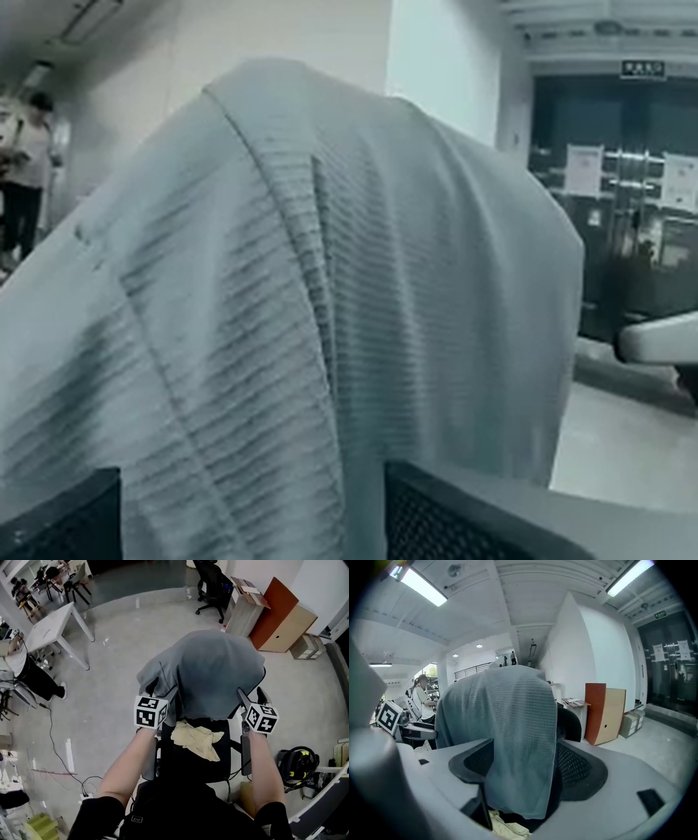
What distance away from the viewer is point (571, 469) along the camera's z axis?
1972 millimetres

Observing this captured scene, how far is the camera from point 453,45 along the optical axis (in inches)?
82.38

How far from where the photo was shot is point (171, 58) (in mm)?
2701

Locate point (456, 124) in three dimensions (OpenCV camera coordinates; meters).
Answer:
(0.641, -0.891, 2.238)

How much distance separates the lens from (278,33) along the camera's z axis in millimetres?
1988

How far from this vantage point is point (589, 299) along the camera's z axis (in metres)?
3.545

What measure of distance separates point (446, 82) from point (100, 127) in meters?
3.666

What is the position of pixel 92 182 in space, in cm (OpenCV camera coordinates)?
(-285.6, -113.8, 379.2)

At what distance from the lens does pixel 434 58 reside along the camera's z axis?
1.934 metres

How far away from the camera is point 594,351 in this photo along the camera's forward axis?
3530mm

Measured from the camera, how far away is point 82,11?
2322mm

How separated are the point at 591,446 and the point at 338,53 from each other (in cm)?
260.5

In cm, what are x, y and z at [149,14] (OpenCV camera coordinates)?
(-170.7, -247.0, 289.7)

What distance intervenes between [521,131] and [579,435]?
8.795ft

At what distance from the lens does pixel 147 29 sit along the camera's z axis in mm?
2935
